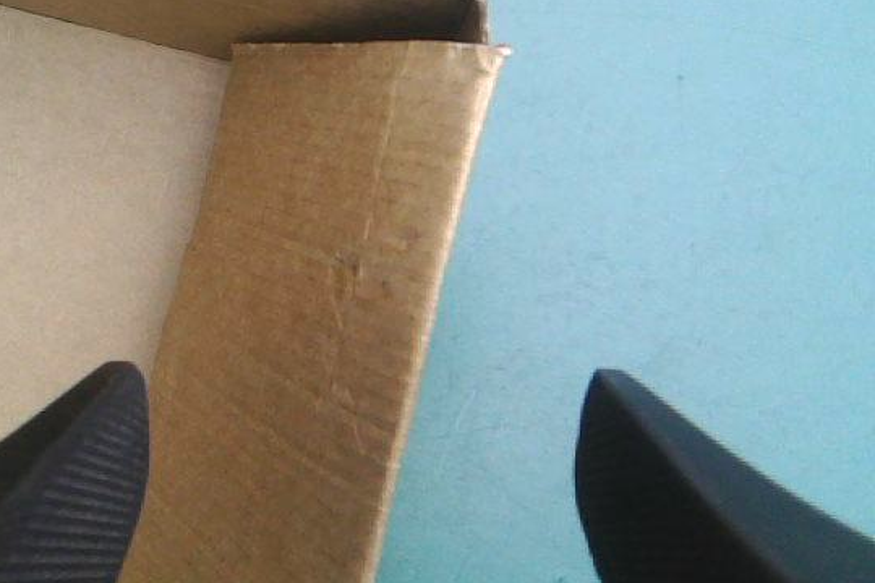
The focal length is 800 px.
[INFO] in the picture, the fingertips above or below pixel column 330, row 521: above
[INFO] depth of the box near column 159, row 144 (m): 0.257
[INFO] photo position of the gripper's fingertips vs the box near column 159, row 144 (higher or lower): lower
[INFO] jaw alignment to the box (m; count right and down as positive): (-0.064, -0.002)
